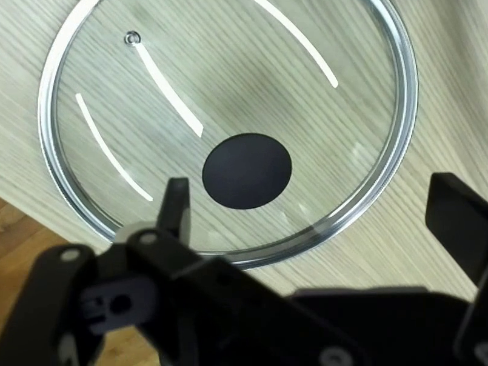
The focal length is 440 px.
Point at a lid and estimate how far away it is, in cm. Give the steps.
Pixel: (228, 77)
Edges: (47, 58), (411, 130)
Span in the image = sqrt((411 - 47)^2 + (130 - 58)^2) = 371 px
Actual span: about 28.6 cm
Depth = focal length * actual span / span in the image = 440 * 28.6 / 371 = 33.9 cm
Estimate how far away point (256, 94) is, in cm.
33.6
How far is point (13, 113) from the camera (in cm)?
32.0
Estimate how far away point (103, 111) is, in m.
0.328
